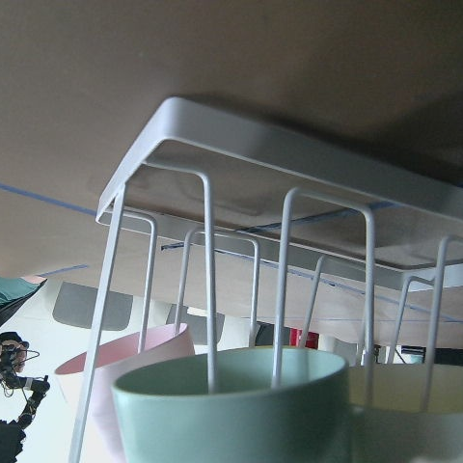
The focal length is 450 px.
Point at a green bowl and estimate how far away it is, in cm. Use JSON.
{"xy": [172, 422], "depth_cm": 13.2}
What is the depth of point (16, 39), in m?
0.126
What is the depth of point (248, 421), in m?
0.126
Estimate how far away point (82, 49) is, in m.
0.126
